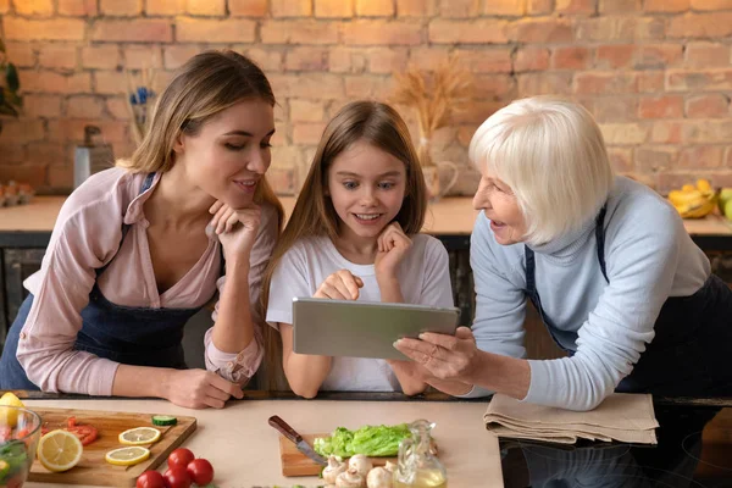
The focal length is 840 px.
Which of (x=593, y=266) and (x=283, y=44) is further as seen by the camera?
(x=283, y=44)

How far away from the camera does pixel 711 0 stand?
345 centimetres

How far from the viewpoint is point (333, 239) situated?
2.10 metres

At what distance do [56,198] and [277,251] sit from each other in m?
2.09

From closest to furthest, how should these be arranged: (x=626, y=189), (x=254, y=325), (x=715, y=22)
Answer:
(x=626, y=189) < (x=254, y=325) < (x=715, y=22)

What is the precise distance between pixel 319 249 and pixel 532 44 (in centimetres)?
188

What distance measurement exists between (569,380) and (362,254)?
69 cm

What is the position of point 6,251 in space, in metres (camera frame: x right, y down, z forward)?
(-1.32, 0.03, 3.08)

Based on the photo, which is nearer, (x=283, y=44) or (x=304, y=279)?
(x=304, y=279)

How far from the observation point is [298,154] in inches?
146

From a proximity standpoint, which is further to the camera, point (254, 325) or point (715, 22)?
point (715, 22)

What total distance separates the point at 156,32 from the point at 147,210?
1898 millimetres

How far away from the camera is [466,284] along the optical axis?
3.08 metres

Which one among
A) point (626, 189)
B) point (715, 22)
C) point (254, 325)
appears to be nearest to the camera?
point (626, 189)

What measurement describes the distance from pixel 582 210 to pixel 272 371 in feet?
3.22

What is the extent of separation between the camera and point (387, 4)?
11.7 feet

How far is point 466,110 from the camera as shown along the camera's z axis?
3576 mm

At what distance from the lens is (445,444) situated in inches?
59.4

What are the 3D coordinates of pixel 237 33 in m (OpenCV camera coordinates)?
(-0.56, -0.91, 3.63)

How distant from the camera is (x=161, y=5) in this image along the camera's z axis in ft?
11.9

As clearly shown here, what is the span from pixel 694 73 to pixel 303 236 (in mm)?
2199

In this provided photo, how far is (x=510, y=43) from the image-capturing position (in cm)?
356

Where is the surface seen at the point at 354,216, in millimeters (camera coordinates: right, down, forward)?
(-28, -65, 1997)
